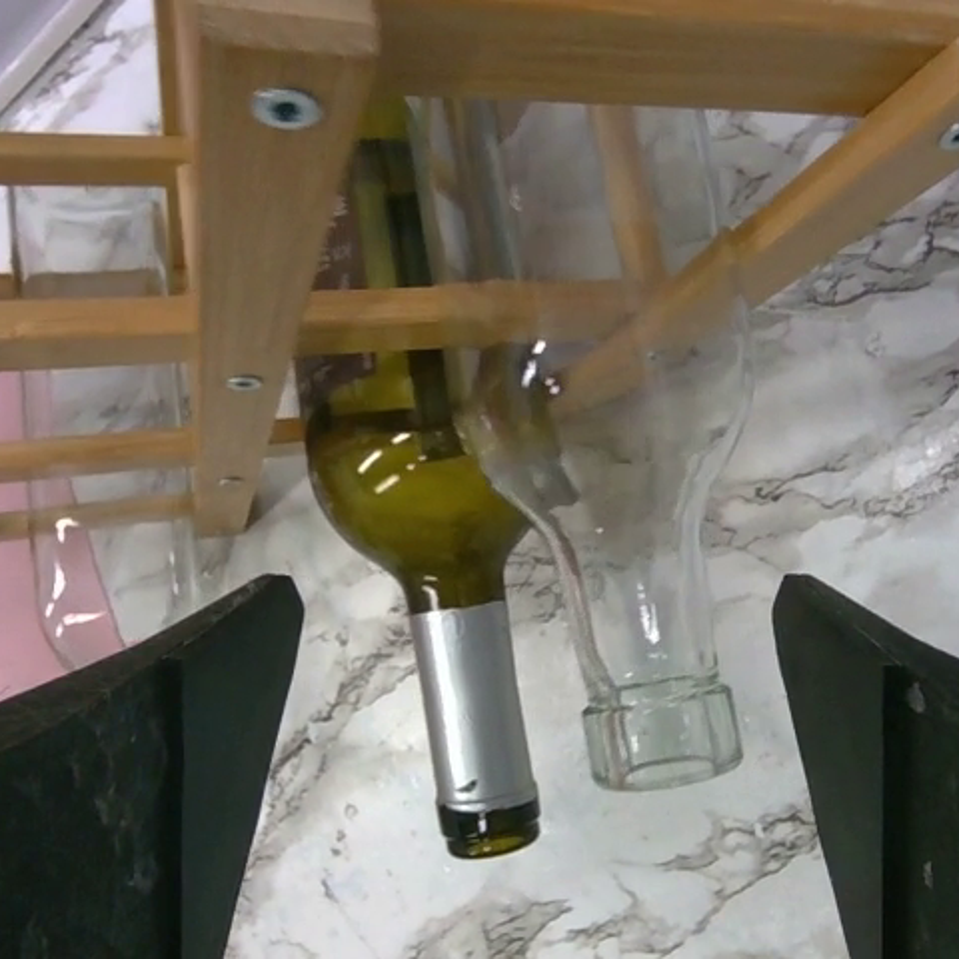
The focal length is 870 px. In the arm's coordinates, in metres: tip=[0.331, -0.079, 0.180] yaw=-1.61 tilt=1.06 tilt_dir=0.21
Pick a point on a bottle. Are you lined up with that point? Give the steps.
Bottle: pixel (414, 510)
Going straight down, the gripper lands at: (598, 595)
Error right in the image ≈ -0.071 m
Error up in the image ≈ 0.024 m
Image right, in the arm's axes = (cos(yaw), sin(yaw)) = (cos(-1.61), sin(-1.61)) = (-0.039, -0.999)
Image up, in the arm's axes = (-sin(yaw), cos(yaw)) = (0.999, -0.039)
Move = error right * image right + error up * image up = -0.071 * (-0.039, -0.999) + 0.024 * (0.999, -0.039) = (0.027, 0.070) m
New position = tip + move = (0.331, -0.079) + (0.027, 0.070) = (0.358, -0.009) m
Length of the move = sqrt(0.027^2 + 0.070^2) = 0.075 m
Lined up (within 0.02 m)? 0.075 >= 0.02, so no
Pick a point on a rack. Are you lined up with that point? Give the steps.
Rack: pixel (934, 68)
Going straight down, the gripper lands at: (598, 595)
Error right in the image ≈ 0.068 m
Error up in the image ≈ 0.077 m
Image right, in the arm's axes = (cos(yaw), sin(yaw)) = (cos(-1.61), sin(-1.61)) = (-0.039, -0.999)
Image up, in the arm's axes = (-sin(yaw), cos(yaw)) = (0.999, -0.039)
Move = error right * image right + error up * image up = 0.068 * (-0.039, -0.999) + 0.077 * (0.999, -0.039) = (0.074, -0.071) m
New position = tip + move = (0.331, -0.079) + (0.074, -0.071) = (0.405, -0.150) m
Length of the move = sqrt(0.074^2 + (-0.071)^2) = 0.103 m
Lined up (within 0.02 m)? 0.103 >= 0.02, so no
